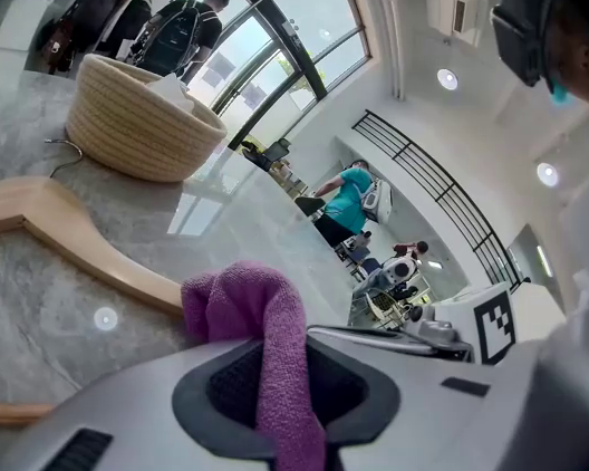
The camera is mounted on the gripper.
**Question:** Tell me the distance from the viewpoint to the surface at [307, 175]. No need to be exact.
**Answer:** 5.2 meters

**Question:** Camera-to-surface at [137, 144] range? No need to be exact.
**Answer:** 0.1 meters

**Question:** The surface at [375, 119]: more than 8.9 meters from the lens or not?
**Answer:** no

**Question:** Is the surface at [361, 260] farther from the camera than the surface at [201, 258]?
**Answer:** yes

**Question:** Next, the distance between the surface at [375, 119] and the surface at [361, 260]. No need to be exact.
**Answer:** 4.0 meters

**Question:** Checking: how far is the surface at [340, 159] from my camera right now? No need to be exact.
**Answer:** 5.5 meters

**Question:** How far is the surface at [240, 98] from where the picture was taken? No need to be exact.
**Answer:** 2.7 meters

